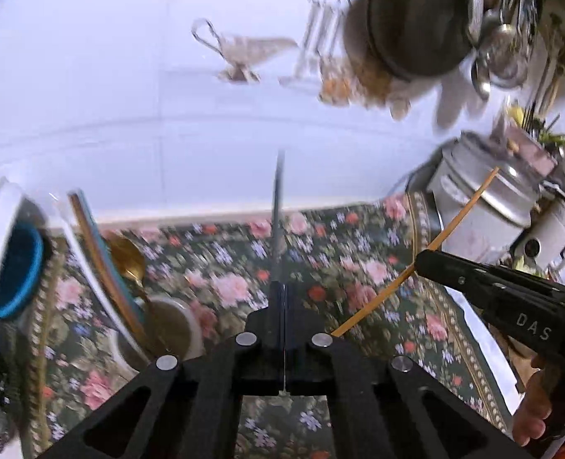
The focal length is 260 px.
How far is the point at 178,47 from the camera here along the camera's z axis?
0.733 ft

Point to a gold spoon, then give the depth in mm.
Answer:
(128, 256), 205 mm

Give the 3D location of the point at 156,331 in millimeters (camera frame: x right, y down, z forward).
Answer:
(-130, 107, 227)

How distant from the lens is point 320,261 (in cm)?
43.6

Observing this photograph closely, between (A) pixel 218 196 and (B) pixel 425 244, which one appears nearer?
(A) pixel 218 196

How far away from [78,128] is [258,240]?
1.111 ft

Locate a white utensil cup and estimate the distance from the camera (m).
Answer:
[167,330], 0.230 m

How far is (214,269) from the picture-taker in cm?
37.9

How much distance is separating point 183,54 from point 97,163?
19.0cm

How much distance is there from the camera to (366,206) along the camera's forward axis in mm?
461

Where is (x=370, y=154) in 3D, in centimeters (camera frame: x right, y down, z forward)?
(16.3, -13.9, 43.9)

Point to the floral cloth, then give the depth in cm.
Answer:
[327, 272], 42.3 cm

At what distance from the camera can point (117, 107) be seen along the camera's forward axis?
0.801 feet

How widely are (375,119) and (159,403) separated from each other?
0.451 m

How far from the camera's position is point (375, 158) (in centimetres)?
45.2

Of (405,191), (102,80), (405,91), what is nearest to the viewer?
(102,80)

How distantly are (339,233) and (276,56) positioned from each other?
32.6 cm

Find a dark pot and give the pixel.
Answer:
[417, 14]

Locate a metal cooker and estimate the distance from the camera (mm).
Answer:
(492, 191), 334 mm

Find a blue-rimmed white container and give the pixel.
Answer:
(6,256)

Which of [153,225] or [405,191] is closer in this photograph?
[153,225]

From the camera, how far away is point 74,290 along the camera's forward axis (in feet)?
0.922

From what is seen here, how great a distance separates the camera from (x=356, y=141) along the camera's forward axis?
16.12 inches
